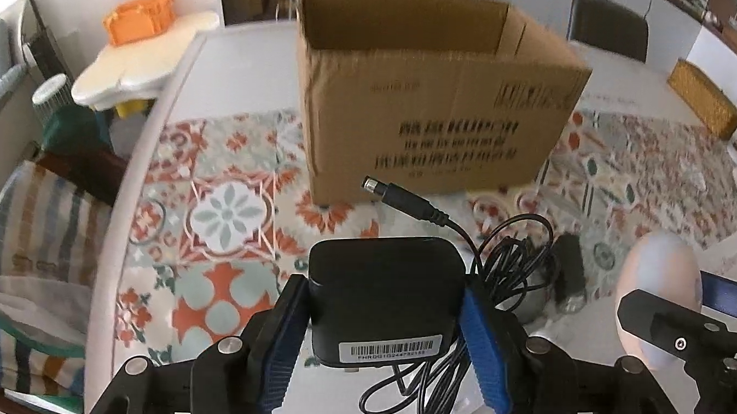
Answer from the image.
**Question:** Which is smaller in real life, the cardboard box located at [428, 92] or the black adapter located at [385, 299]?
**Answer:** the black adapter

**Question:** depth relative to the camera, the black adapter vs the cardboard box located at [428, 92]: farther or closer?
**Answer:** closer

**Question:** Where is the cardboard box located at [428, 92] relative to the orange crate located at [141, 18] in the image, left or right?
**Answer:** right

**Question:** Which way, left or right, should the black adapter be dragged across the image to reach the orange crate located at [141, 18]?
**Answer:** left

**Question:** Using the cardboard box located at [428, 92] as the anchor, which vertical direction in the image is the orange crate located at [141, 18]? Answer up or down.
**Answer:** up

